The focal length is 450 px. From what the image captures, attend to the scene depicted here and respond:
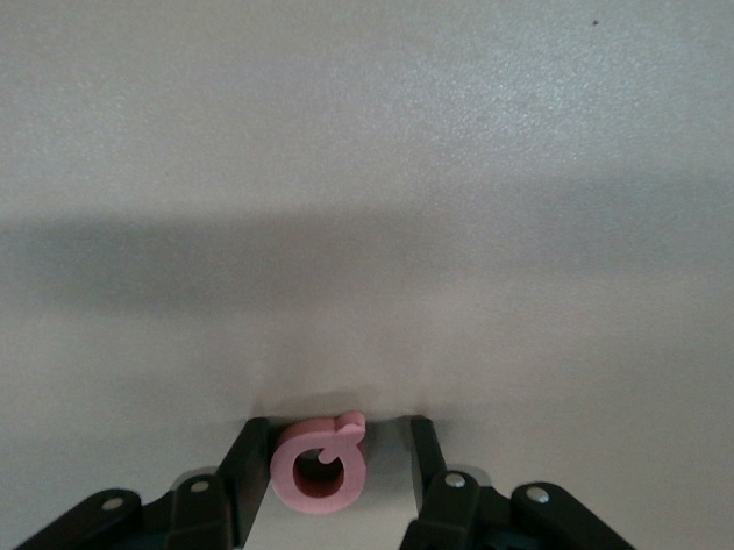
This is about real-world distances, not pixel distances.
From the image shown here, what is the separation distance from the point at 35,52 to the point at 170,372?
0.337 feet

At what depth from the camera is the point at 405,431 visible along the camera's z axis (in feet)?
0.515

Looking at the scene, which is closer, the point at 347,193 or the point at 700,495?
the point at 347,193

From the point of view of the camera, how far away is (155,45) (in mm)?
128

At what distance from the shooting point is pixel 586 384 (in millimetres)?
154

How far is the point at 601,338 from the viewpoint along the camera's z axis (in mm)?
151

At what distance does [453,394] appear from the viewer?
154 millimetres

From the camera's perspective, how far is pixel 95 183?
136 mm

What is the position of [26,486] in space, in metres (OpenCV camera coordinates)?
(-0.121, 0.075, 0.158)

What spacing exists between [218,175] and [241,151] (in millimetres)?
10

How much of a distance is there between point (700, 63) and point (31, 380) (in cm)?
23.4

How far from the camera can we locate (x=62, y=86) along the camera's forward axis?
130mm

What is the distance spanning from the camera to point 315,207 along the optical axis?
139 millimetres

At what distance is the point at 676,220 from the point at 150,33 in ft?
0.556

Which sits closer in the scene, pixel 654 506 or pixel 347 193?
pixel 347 193

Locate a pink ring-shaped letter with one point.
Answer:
(321, 468)

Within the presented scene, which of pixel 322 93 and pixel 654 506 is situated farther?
pixel 654 506

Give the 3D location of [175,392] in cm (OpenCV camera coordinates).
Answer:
(-6.5, 4.0, 15.2)
